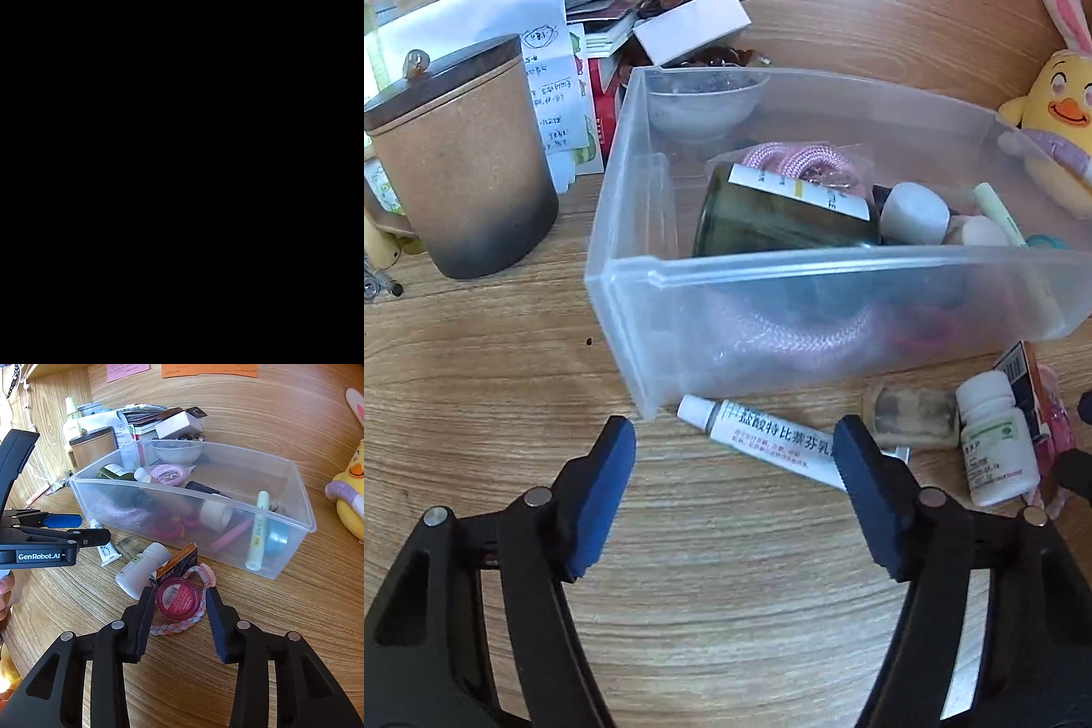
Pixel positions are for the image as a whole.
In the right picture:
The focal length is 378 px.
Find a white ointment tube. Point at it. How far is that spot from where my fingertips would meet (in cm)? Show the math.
Where the fingertips would meet: pixel (733, 424), depth ≈ 13.1 cm
White ointment tube: pixel (771, 437), depth ≈ 12.2 cm
Ahead = object depth - fingertip depth = 12.2 - 13.1 = -0.9 cm
Right of the fingertips ≈ 1.3 cm
Down from the fingertips ≈ 0.2 cm
Straight-line distance = sqrt(ahead^2 + right^2 + down^2) = sqrt((-0.9)^2 + 1.3^2 + 0.2^2) = 1.6 cm
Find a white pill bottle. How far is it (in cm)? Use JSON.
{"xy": [995, 445], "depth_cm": 10.7}
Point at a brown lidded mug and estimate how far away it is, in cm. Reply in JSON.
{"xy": [458, 157], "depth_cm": 11.7}
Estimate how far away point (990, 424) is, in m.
0.11
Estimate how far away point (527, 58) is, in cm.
15.0
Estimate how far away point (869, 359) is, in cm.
13.6
